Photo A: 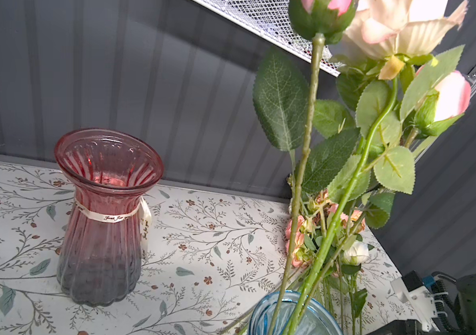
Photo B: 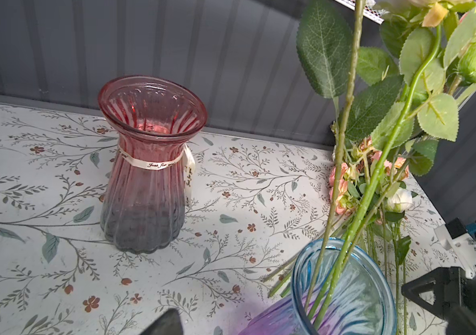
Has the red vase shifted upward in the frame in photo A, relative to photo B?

no

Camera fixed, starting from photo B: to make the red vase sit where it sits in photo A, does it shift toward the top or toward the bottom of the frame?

toward the bottom

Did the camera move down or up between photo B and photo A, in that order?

up

